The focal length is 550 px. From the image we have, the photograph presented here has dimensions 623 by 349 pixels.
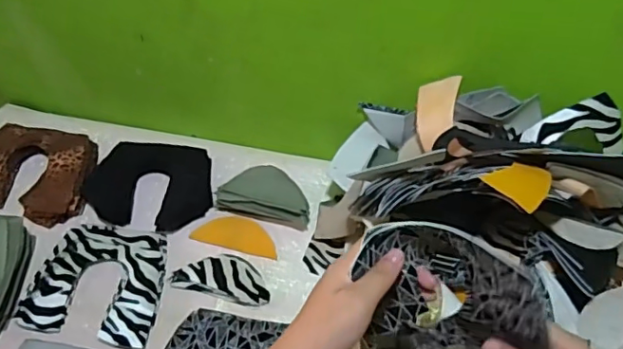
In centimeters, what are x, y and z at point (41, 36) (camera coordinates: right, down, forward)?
(-35.8, -18.3, 73.1)

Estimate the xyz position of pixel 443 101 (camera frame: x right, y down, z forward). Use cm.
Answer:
(14.4, -8.0, 60.0)

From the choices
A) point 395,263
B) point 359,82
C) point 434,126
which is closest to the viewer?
point 395,263

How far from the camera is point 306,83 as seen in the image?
2.268ft

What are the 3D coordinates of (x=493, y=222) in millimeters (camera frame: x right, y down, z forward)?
(194, 51, 588)

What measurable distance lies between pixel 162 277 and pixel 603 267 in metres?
0.484

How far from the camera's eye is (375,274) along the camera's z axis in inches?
15.07

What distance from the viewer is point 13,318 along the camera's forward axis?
0.632 m

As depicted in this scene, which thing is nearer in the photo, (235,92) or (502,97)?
(502,97)

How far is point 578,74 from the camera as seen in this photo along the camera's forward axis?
57.9cm

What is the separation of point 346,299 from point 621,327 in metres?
0.323

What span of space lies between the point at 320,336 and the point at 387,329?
0.089 metres

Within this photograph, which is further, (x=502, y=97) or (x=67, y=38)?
(x=67, y=38)

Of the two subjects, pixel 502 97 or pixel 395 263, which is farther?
pixel 502 97

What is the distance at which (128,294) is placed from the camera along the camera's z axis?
2.108 feet

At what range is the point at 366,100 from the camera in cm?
67.9

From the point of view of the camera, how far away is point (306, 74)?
0.681 metres

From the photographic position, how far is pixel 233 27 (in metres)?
0.641

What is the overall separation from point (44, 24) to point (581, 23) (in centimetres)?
63.5

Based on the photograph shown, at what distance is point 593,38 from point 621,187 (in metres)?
0.152

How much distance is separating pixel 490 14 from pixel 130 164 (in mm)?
489

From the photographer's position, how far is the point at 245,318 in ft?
2.050

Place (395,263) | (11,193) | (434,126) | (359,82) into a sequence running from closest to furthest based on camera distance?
(395,263) → (434,126) → (359,82) → (11,193)
